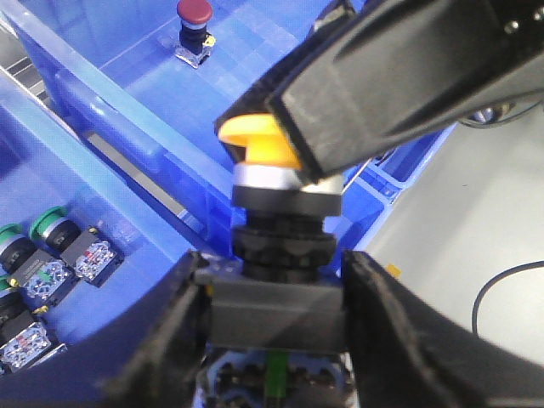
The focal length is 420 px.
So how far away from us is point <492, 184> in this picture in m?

1.426 meters

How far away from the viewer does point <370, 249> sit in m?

1.301 meters

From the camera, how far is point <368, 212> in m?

0.989 meters

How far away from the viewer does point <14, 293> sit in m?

0.352 meters

